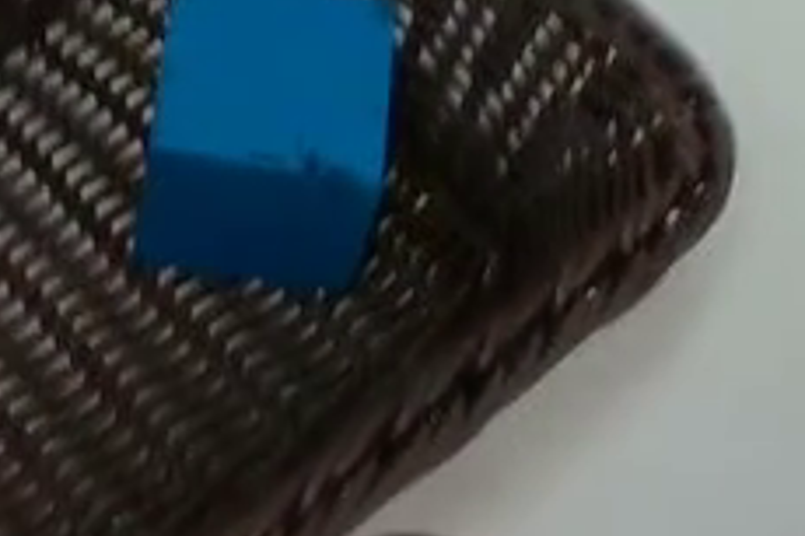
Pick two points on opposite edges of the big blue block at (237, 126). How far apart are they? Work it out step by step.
True size ≈ 5.9 cm
Endpoints: (156, 115), (385, 148)
Apparent size = sqrt((385 - 156)^2 + (148 - 115)^2) = 231 px
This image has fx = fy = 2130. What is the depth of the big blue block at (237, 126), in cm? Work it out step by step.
Distance from the camera = focal length * true size / apparent size = 2130 * 5.9 / 231 = 54.4 cm
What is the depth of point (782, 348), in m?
0.568
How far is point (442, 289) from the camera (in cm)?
56.7
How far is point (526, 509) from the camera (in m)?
0.534
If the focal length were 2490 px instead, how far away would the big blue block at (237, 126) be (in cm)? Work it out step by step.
Distance from the camera = focal length * true size / apparent size = 2490 * 5.9 / 231 = 63.6 cm
